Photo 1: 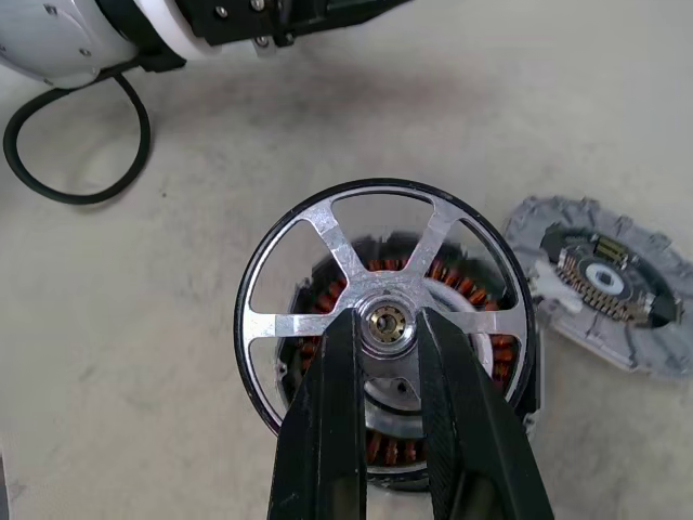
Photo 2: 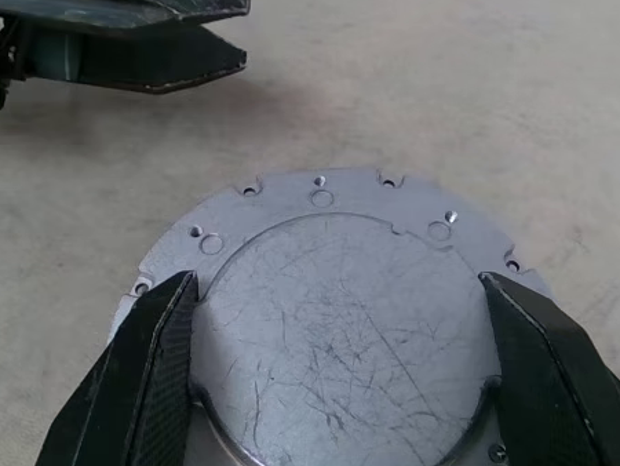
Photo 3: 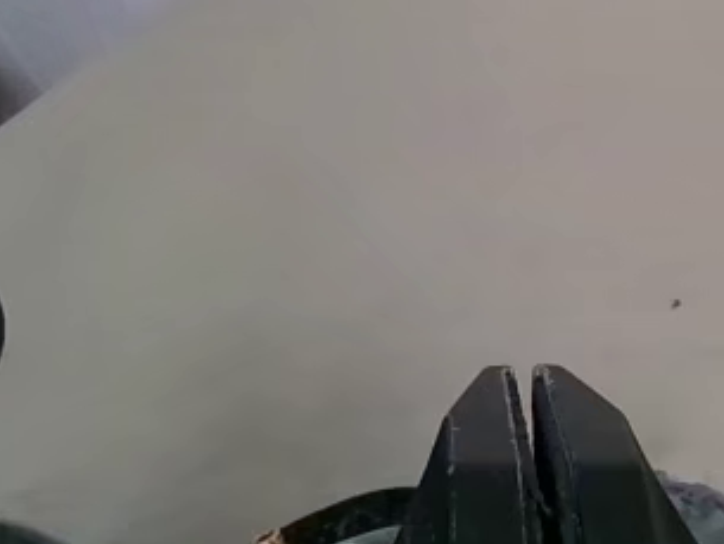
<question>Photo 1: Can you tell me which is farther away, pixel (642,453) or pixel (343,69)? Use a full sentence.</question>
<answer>From the camera's viewpoint, the farther of pixel (642,453) and pixel (343,69) is pixel (343,69).</answer>
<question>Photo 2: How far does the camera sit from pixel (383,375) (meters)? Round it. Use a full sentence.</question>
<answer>Measured from the camera, pixel (383,375) is 0.10 meters away.</answer>
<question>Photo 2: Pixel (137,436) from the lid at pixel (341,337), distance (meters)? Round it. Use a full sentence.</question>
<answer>The direct distance between pixel (137,436) and the lid at pixel (341,337) works out to 0.04 meters.</answer>
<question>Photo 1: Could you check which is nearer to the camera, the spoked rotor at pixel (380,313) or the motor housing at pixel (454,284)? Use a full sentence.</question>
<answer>Measured from the camera, the closer of the spoked rotor at pixel (380,313) and the motor housing at pixel (454,284) is the spoked rotor.</answer>
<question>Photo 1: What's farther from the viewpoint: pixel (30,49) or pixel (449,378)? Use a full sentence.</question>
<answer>Comparing pixel (30,49) with pixel (449,378), the object at greater depth is pixel (30,49).</answer>
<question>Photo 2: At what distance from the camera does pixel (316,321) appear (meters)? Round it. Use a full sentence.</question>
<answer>The distance from the camera to pixel (316,321) is 0.10 meters.</answer>
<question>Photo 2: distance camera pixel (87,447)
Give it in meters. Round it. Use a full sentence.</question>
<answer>Looking through the camera, pixel (87,447) is about 0.06 meters away.</answer>
